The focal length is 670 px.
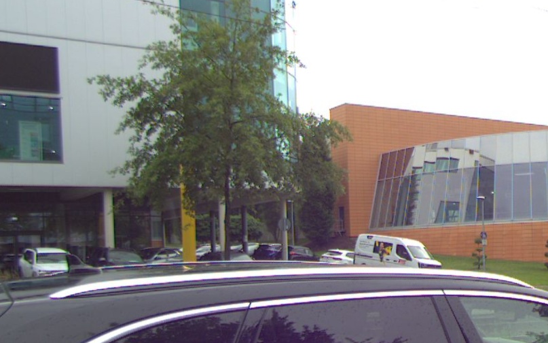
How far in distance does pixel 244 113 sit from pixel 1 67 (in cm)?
1436

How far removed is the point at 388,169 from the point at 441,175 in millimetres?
5526

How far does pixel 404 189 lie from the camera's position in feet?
194

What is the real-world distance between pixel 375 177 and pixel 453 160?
10482 millimetres

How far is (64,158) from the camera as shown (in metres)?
33.9

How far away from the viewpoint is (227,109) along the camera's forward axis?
926 inches

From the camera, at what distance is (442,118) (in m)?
69.0

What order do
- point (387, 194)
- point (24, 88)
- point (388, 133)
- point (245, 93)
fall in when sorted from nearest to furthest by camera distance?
point (245, 93) < point (24, 88) < point (387, 194) < point (388, 133)

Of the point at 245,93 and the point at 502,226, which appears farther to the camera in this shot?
the point at 502,226

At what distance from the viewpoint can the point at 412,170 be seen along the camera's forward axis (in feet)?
197

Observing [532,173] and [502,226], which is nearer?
[502,226]

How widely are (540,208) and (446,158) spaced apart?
12053 millimetres

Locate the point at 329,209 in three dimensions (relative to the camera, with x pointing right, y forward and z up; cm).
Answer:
(520, 6263, -341)

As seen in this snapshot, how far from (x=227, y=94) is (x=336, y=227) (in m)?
41.6

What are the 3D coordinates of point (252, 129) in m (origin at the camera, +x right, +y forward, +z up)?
(-0.64, 24.21, 1.37)

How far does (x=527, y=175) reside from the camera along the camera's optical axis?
220 feet

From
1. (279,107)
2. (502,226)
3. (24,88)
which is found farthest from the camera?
(502,226)

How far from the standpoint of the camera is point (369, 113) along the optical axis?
65117mm

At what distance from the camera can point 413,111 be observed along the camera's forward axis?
67.5 metres

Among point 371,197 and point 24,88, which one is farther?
point 371,197

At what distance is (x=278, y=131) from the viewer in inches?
997

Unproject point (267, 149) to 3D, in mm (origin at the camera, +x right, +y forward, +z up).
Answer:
(-136, 27851, 843)

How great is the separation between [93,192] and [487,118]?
45.2 meters
